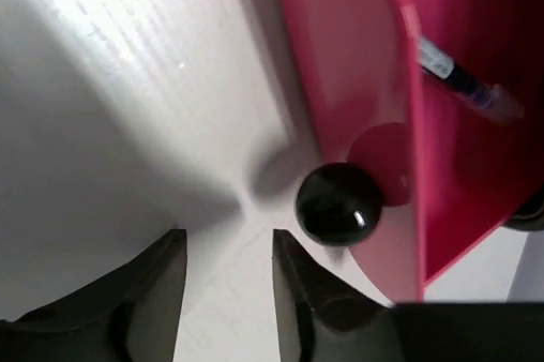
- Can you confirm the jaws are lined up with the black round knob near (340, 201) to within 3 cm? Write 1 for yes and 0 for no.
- 0
